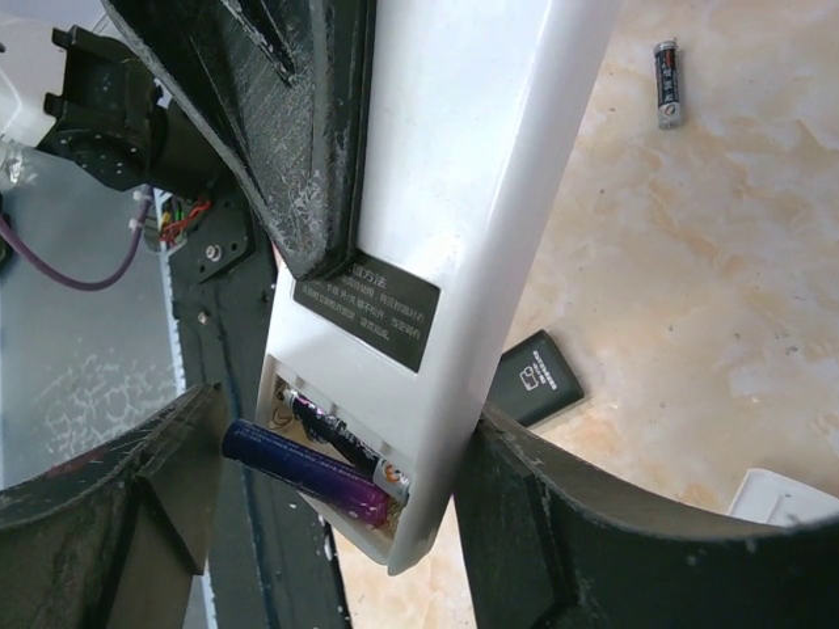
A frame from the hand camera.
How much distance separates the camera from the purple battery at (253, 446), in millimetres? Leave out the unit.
133

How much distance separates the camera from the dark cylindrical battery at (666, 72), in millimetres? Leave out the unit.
270

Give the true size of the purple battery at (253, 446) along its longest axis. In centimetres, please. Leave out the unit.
4.2

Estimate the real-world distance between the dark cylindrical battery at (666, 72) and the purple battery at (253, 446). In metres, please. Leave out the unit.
0.268

